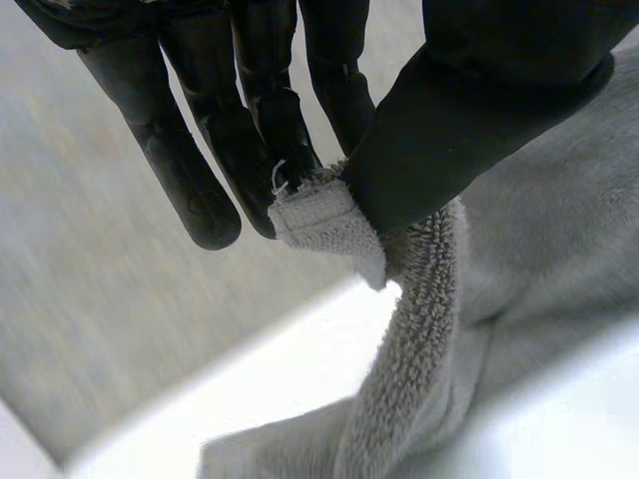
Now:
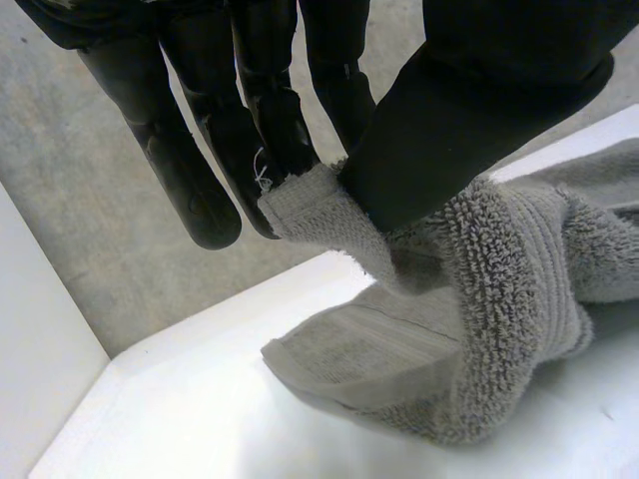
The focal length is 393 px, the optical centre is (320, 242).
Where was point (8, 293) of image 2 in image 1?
out of view
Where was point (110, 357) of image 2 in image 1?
[57, 463]
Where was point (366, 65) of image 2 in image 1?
hidden
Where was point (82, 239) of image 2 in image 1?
[17, 345]
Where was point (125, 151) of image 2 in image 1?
[57, 249]
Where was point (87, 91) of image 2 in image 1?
[11, 194]
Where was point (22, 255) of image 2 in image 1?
out of view
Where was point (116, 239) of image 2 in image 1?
[55, 339]
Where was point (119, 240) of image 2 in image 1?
[58, 340]
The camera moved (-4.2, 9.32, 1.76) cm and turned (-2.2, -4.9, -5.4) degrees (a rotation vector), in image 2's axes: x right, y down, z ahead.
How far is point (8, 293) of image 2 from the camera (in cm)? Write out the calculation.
Same point in image 1: out of view, so can't triangulate
Depth by eye ~ 47.4 cm
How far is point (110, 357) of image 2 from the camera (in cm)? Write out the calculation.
Same point in image 1: (57, 463)
Lens distortion: small
Without the rotation = (57, 463) rotated by (2.2, 4.9, 5.4) degrees = (90, 411)
Disparity in y = 411 - 357 = 54 px
Pixels from centre = 411 - 242 = 169 px
Depth = (focal length * move down - pixels from centre * move ahead) / disparity = (393 * 9.32 - 169 * 1.76) / 54 = (3662.76 - 297.44) / 54 = 3365.32 / 54 = 62.3 cm
